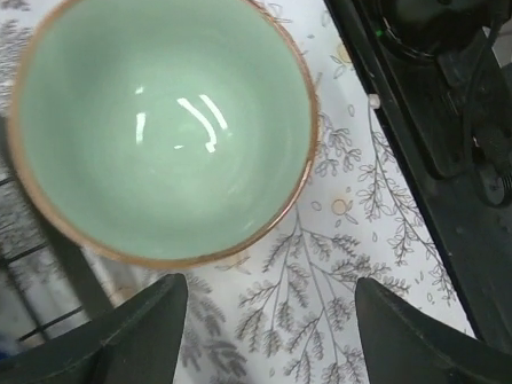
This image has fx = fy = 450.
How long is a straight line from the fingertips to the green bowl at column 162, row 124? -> 11.7 centimeters
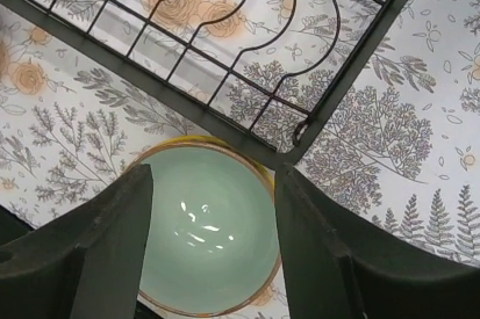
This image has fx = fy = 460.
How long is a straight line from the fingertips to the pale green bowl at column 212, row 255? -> 19.7 centimeters
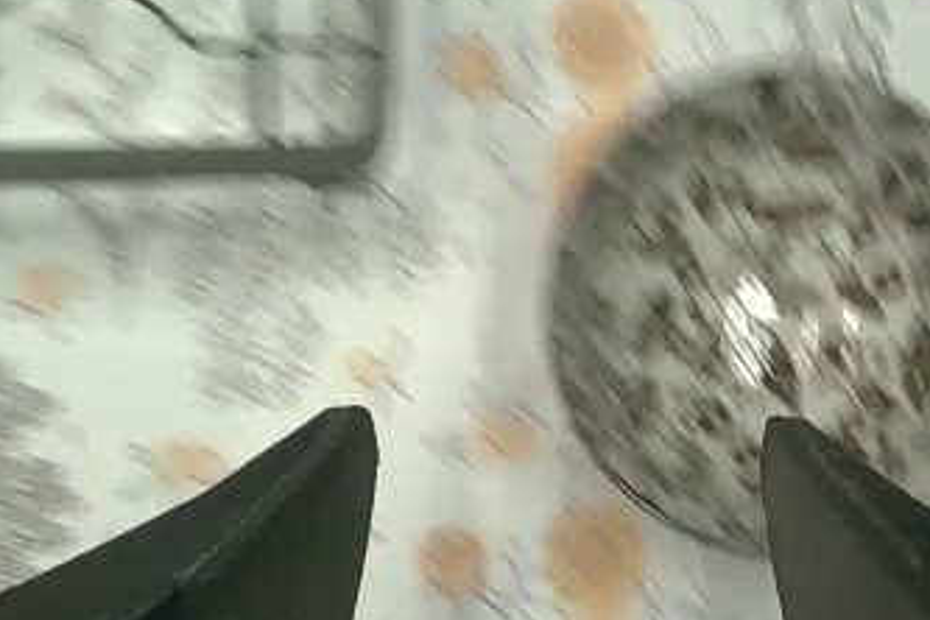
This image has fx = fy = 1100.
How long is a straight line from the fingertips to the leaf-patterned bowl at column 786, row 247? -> 17.2 centimeters
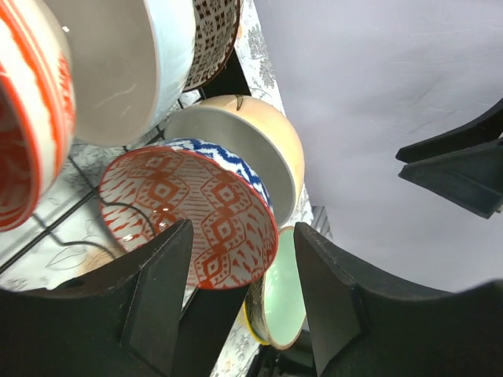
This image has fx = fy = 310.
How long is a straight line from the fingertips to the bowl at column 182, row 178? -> 9.6 centimeters
